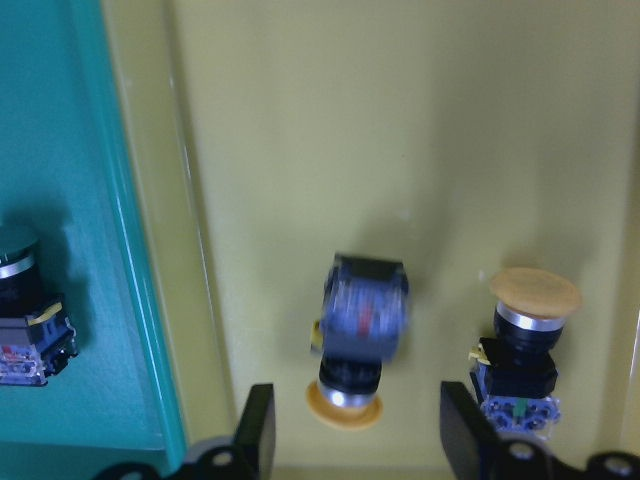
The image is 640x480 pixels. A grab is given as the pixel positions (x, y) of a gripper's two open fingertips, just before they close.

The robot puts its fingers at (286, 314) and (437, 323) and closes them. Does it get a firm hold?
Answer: Yes

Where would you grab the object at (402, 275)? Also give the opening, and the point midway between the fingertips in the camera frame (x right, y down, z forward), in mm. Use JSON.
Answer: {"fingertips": [[300, 320], [411, 340]], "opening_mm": 54, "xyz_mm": [16, 43, 224]}

